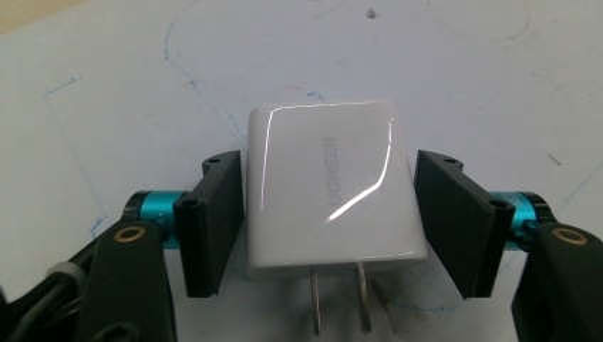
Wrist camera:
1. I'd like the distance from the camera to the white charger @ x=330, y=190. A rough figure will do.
8cm.
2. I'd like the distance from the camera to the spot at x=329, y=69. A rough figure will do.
14cm.
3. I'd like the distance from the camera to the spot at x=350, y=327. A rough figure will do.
9cm.
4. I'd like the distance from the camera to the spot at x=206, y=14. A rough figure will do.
15cm.
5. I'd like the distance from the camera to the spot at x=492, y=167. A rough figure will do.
12cm.
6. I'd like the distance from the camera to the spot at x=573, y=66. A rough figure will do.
14cm.
